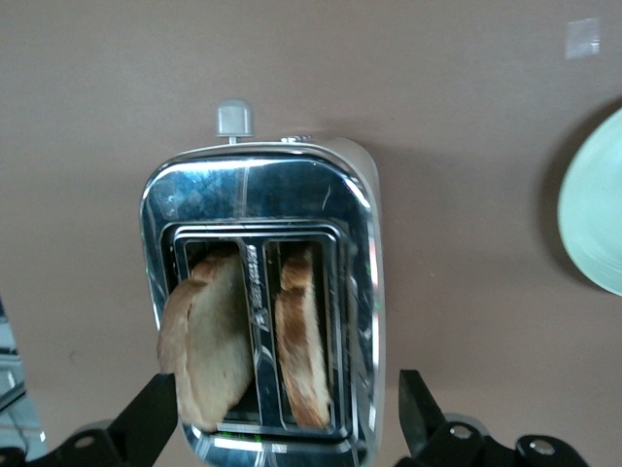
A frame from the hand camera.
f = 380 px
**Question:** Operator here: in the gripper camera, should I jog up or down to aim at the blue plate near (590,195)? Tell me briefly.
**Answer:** Up from the camera's view.

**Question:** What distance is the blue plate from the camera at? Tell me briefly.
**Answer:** I'd say 34.7 cm.

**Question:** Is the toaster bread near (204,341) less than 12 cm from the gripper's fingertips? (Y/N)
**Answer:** Y

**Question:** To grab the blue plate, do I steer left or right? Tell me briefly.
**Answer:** I'm going with right.

